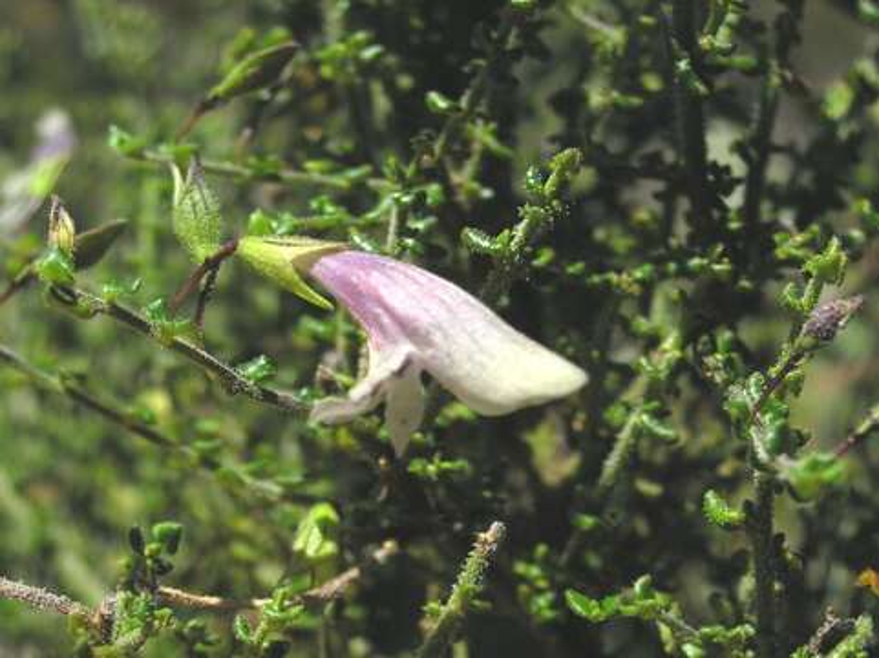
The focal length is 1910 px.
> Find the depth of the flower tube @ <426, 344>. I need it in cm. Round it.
13 centimeters
